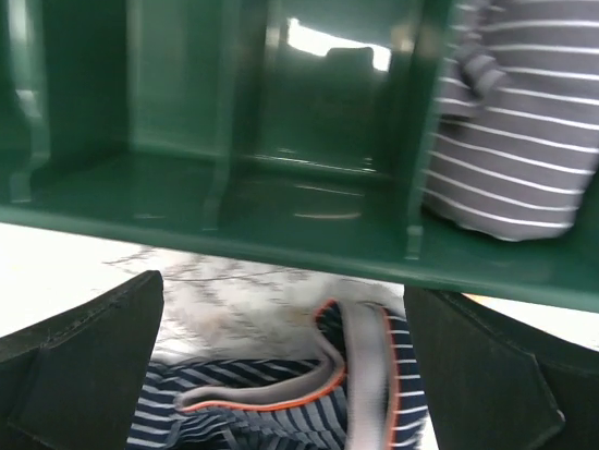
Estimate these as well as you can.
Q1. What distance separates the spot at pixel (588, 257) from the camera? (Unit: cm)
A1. 13.4 cm

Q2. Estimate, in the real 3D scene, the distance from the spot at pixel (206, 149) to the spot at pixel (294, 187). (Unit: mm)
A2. 48 mm

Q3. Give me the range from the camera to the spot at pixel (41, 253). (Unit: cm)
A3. 22.2 cm

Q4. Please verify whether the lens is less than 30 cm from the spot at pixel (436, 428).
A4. yes

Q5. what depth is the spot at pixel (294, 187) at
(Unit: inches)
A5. 6.4 in

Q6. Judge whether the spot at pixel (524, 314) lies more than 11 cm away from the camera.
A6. yes

